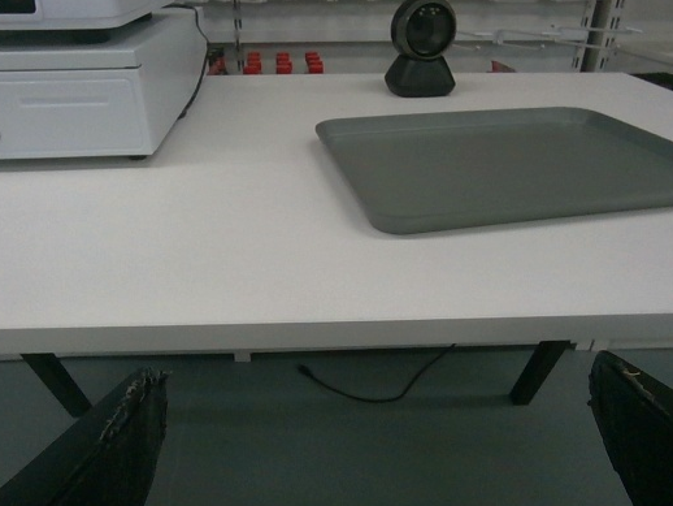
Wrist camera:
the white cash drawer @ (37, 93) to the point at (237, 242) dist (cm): 26.0
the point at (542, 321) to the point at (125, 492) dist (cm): 28.9
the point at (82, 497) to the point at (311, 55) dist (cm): 133.9
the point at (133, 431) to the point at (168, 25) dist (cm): 63.8
